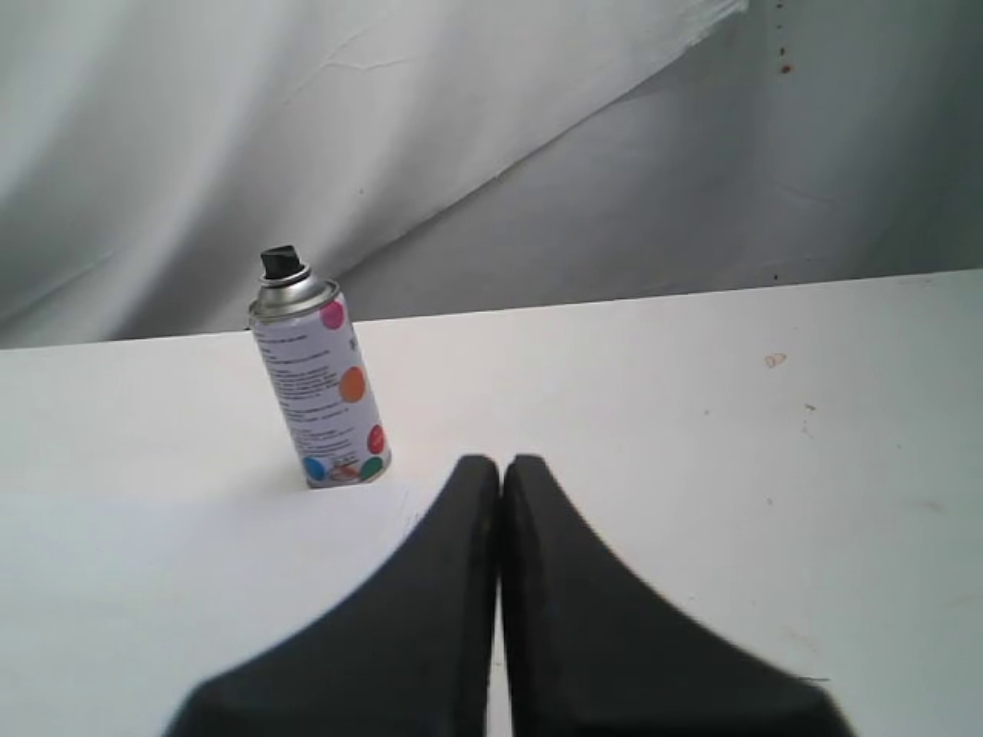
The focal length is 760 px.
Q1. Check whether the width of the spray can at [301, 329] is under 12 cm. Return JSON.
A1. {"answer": true}

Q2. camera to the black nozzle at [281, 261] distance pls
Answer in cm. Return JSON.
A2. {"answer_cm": 46.2}

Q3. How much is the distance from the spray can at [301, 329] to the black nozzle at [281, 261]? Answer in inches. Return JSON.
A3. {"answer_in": 1.7}

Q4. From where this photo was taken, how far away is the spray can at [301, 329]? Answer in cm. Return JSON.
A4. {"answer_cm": 45.7}

